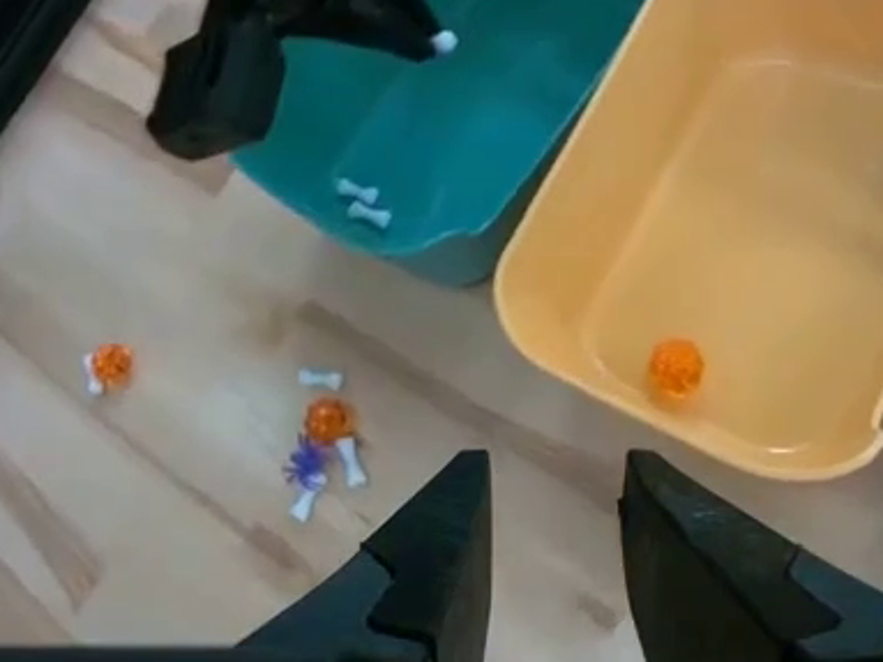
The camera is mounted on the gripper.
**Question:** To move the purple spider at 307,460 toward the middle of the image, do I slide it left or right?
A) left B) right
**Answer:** B) right

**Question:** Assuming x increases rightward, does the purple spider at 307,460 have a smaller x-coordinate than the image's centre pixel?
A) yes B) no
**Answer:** A) yes

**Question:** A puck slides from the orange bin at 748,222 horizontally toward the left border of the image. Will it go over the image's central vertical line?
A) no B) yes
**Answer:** B) yes

